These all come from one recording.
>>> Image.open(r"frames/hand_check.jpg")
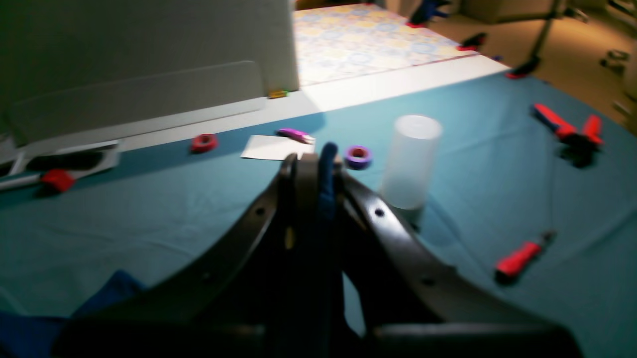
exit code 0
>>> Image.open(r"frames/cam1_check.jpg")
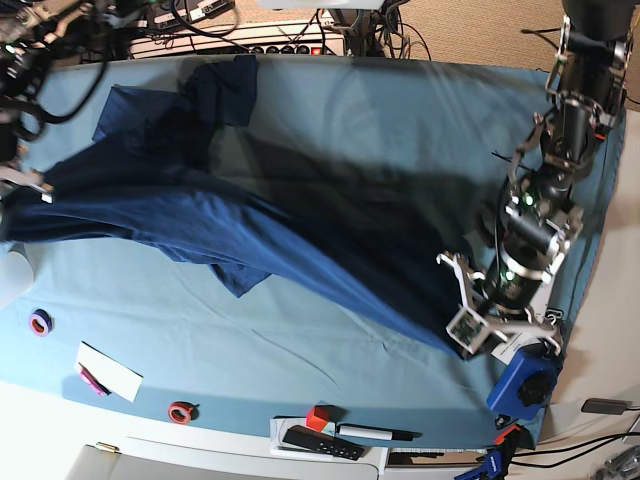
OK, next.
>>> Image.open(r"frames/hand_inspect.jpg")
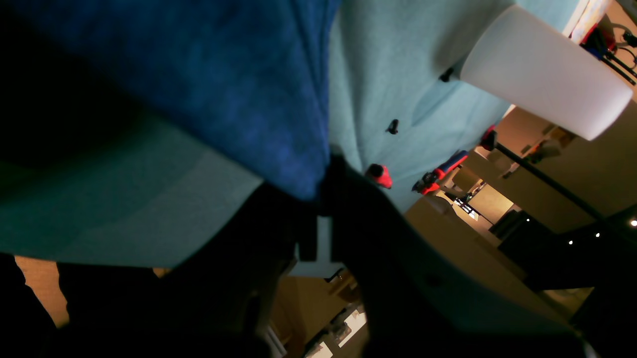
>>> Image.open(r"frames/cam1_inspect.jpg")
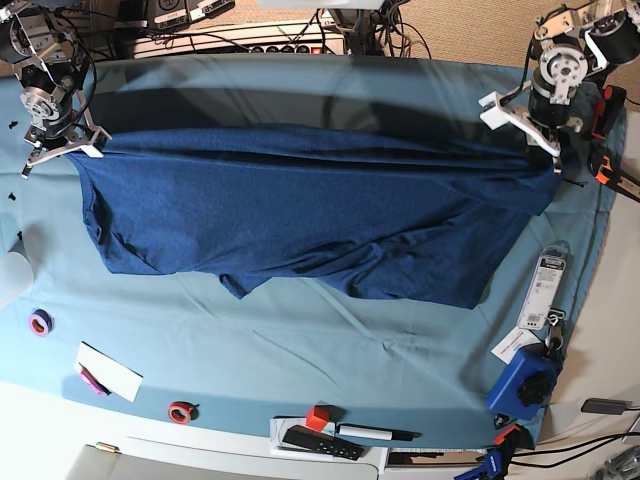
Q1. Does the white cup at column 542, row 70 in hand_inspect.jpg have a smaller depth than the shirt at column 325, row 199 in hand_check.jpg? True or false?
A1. False.

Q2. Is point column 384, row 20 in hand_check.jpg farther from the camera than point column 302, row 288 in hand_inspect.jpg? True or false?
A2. False.

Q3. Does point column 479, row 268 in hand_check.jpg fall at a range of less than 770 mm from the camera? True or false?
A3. True.

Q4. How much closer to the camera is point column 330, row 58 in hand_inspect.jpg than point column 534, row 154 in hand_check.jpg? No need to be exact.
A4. 383 mm.

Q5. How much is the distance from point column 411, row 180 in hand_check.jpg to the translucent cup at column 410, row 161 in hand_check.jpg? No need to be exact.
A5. Approx. 34 mm.

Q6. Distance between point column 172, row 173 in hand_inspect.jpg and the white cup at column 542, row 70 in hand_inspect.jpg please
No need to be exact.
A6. Approx. 316 mm.

